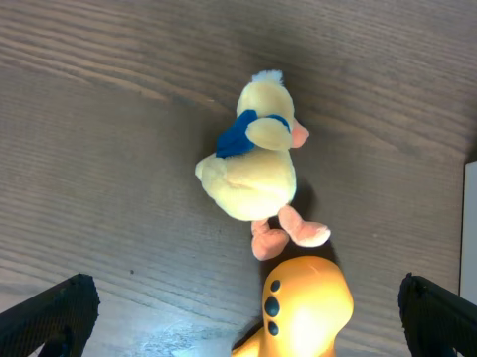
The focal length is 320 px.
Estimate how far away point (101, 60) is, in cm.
30.1
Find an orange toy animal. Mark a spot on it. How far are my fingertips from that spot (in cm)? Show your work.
Where the fingertips would meet: at (241, 293), depth ~ 9.5 cm
Orange toy animal: at (307, 297), depth ~ 21.9 cm
Ahead = object depth - fingertip depth = 21.9 - 9.5 = 12.4 cm
Right of the fingertips ~ 4.4 cm
Down from the fingertips ~ 4.7 cm
Straight-line distance = sqrt(ahead**2 + right**2 + down**2) = sqrt(12.4**2 + 4.4**2 + 4.7**2) = 14.0 cm
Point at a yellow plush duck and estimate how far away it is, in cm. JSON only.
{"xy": [245, 174], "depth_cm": 22.7}
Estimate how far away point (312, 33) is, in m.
0.319
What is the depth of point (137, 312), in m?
0.268
